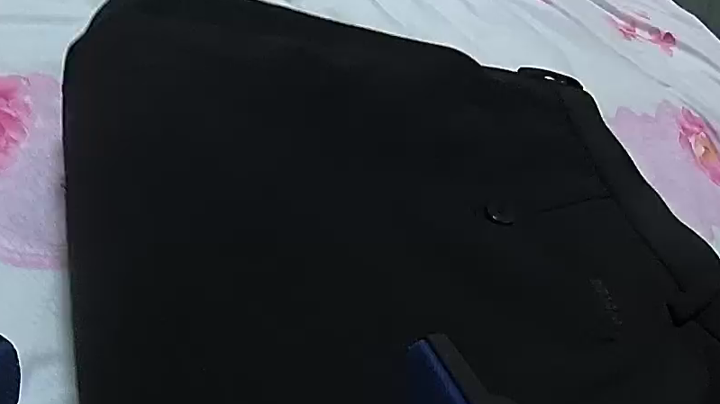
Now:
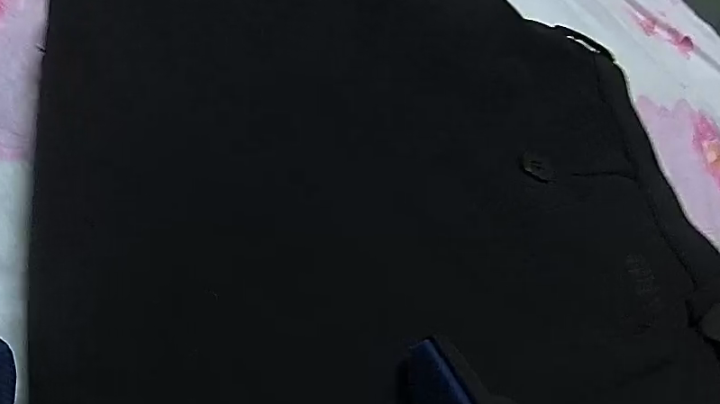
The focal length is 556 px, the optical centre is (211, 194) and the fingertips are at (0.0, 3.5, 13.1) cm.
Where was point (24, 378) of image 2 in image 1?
out of view
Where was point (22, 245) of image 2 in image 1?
[68, 337]
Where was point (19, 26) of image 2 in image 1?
[40, 144]
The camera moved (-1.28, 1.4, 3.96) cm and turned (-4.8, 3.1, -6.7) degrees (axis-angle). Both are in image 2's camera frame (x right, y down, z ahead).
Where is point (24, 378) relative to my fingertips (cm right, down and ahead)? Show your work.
Same point in image 1: out of view, so can't triangulate
Depth by eye ~ 12.3 cm
Right of the camera ~ -4.5 cm
Down from the camera ~ 4.4 cm
From the fingertips = (right, down, depth) - fingertips = (-4.5, 4.4, 12.3) - (0.0, 3.5, 13.1) = (-4.5, 0.9, -0.8) cm
Between the fingers? maybe
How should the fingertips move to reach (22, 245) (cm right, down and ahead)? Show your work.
Same point in image 1: (68, 337)
Lens distortion: too large to triangulate
Depth by eye ~ 15.0 cm
Right of the camera ~ -5.4 cm
Down from the camera ~ 1.4 cm
From the fingertips = (right, down, depth) - fingertips = (-5.4, 1.4, 15.0) - (0.0, 3.5, 13.1) = (-5.4, -2.1, 1.9) cm
Between the fingers? no
